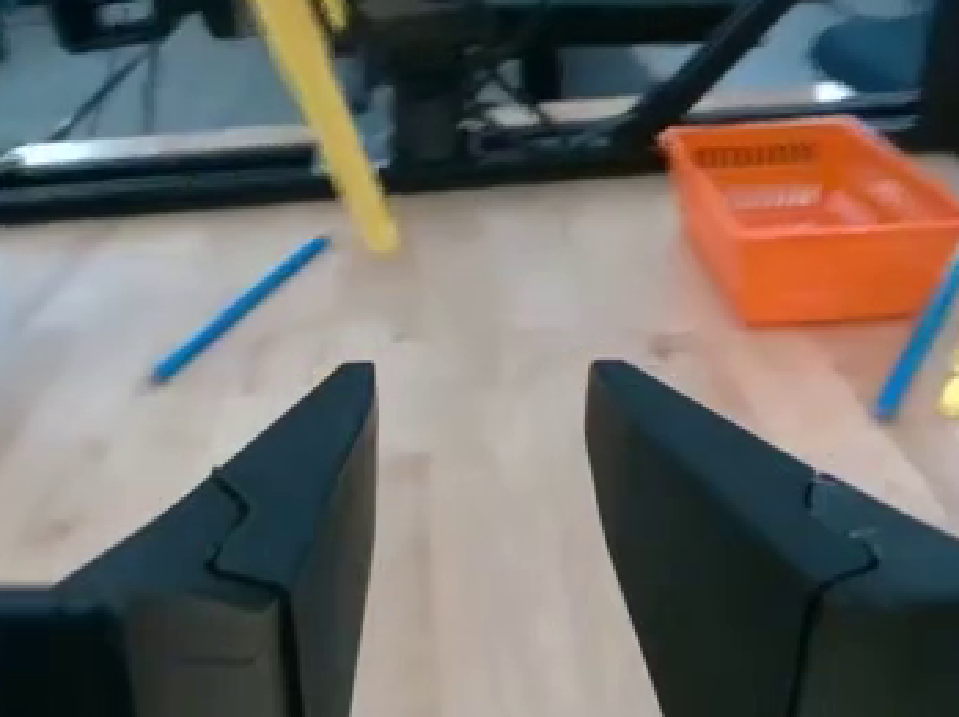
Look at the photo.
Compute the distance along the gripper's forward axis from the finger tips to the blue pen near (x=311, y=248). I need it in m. 0.424 meters.
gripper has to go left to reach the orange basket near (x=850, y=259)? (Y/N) N.
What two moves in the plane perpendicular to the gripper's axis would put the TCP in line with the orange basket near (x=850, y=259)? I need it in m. 0.196 meters to the right, 0.089 meters down.
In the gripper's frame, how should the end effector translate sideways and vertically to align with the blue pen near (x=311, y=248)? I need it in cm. 7.2 centimeters to the left, 13.1 centimeters down.
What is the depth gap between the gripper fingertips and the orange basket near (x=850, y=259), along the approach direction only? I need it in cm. 29.3 centimeters.
